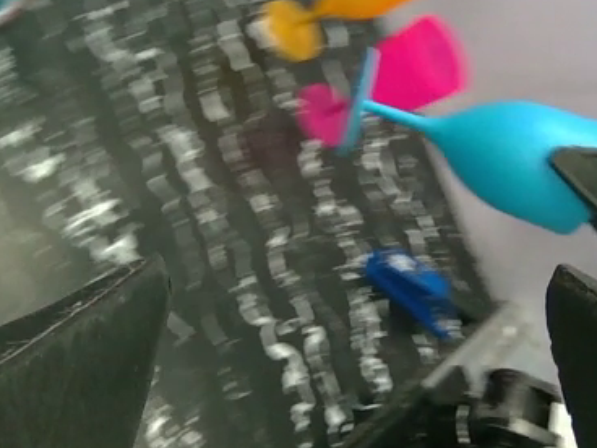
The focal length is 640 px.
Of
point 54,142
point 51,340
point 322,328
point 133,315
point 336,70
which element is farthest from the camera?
point 336,70

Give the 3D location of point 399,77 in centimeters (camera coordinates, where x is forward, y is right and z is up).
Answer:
(59.6, 9.7, 14.1)

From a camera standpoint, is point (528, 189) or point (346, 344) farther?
point (346, 344)

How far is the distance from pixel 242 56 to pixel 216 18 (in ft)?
0.146

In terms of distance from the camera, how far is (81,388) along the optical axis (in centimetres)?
11.0

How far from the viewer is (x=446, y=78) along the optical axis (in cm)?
60.9

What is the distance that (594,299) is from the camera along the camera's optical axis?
114 mm

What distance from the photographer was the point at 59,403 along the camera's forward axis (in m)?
0.103

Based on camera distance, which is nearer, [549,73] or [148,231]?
[148,231]

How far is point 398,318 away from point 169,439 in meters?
0.307

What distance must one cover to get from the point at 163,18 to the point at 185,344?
0.298 metres

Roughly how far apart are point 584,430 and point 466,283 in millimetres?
730

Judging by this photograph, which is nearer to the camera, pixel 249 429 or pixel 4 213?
pixel 4 213

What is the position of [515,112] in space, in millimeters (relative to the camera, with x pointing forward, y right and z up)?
(393, 139, 71)

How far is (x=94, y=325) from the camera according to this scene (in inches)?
4.51

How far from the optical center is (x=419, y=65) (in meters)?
0.576

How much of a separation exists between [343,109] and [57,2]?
0.327 metres

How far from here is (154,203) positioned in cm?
53.9

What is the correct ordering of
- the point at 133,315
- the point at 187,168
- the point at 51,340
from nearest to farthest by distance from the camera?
the point at 51,340, the point at 133,315, the point at 187,168

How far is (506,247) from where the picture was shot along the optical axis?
2.856 ft

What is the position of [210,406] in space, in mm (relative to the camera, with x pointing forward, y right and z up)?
(525, -69, -145)

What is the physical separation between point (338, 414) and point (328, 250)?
162 mm

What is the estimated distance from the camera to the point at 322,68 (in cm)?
73.7
